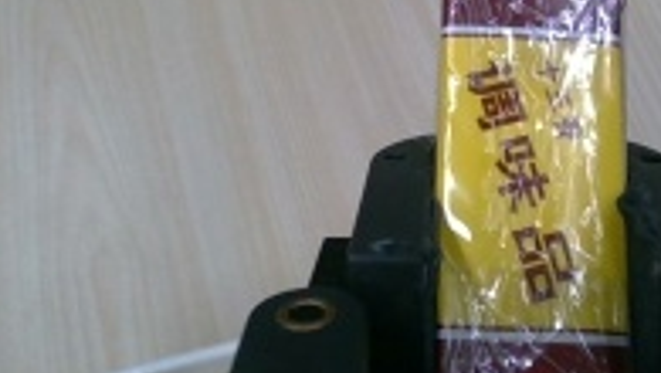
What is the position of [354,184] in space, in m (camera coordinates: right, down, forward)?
(0.010, -0.001, 0.297)

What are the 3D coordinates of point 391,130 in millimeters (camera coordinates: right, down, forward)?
(26, -23, 303)

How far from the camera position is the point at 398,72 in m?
0.312

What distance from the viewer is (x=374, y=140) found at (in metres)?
0.302

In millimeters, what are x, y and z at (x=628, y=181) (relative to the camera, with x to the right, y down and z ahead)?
(37, -1, 87)

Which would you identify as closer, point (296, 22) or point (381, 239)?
point (381, 239)

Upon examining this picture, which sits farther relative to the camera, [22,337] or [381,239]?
[22,337]

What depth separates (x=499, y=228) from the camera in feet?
0.284

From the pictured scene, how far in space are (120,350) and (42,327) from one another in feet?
0.099

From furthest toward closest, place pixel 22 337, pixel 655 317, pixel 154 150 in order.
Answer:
pixel 154 150, pixel 22 337, pixel 655 317

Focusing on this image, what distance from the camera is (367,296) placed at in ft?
0.253

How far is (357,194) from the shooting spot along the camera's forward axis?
295mm

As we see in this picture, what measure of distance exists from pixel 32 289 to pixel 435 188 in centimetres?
24.0

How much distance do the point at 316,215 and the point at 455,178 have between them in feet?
0.675

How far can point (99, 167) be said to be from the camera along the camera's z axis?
1.011ft

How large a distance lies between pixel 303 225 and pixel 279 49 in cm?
8.0

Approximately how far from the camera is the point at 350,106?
0.308 m

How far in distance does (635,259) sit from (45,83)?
290 millimetres

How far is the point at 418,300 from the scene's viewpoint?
76 mm

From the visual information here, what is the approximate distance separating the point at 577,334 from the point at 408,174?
2.9cm

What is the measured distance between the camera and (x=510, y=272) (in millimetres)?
85

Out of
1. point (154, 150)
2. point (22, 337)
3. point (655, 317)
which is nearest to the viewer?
point (655, 317)

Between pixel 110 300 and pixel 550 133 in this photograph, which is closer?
pixel 550 133
